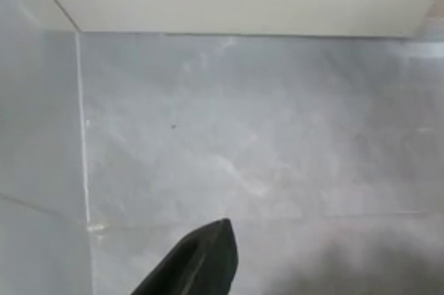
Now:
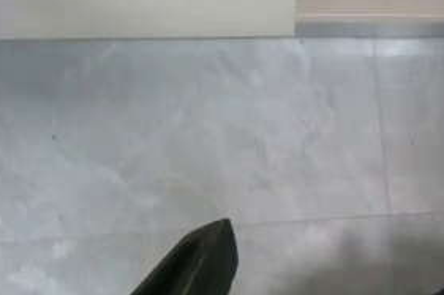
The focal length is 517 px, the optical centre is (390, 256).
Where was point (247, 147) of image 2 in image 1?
[351, 141]
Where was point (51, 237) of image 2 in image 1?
[169, 222]
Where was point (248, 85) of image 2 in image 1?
[353, 83]
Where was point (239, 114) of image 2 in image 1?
[344, 110]
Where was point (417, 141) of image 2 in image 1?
out of view
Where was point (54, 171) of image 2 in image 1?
[173, 159]
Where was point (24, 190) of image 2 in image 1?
[145, 176]
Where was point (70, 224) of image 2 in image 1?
[187, 211]
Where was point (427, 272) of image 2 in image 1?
out of view
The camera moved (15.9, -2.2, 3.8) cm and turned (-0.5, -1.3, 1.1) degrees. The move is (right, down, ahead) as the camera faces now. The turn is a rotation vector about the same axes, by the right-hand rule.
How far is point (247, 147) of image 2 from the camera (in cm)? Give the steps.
In image 1: (351, 141)
Lens distortion: small
With the camera's turn undone = (351, 141) rotated by (0.5, 1.3, -1.1) degrees = (360, 137)
Parallax in x = 360 − 247 = 113 px
Pixels from centre = 360 − 390 = -30 px
Depth = (focal length × move right − pixels from centre × move ahead) / parallax = (517 × 15.9 − (-30) × 3.8) / 113 = (8220.3 − (-114)) / 113 = 8334.3 / 113 = 73.8 cm
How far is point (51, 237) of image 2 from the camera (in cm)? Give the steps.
In image 1: (169, 222)
Lens distortion: small
With the camera's turn undone = (169, 222) rotated by (0.5, 1.3, -1.1) degrees = (182, 222)
Parallax in x = 182 − 51 = 131 px
Pixels from centre = 182 − 390 = -208 px
Depth = (focal length × move right − pixels from centre × move ahead) / parallax = (517 × 15.9 − (-208) × 3.8) / 131 = (8220.3 − (-790.4)) / 131 = 9010.7 / 131 = 68.8 cm
